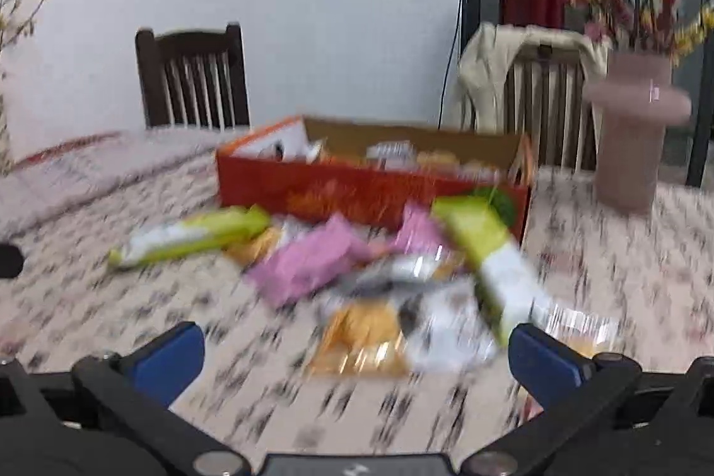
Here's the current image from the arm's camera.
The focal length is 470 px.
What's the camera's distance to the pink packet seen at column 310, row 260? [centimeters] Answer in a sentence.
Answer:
The pink packet seen at column 310, row 260 is at a depth of 33.9 cm.
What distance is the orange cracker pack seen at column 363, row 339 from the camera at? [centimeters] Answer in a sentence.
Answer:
The camera sees the orange cracker pack seen at column 363, row 339 at a depth of 27.1 cm.
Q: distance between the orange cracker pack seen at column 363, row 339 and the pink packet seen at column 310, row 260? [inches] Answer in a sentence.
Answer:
The distance separating the orange cracker pack seen at column 363, row 339 and the pink packet seen at column 310, row 260 is roughly 3.5 in.
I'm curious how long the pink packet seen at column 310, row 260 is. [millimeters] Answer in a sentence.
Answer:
Based on the photo, the length of the pink packet seen at column 310, row 260 is estimated at 89 mm.
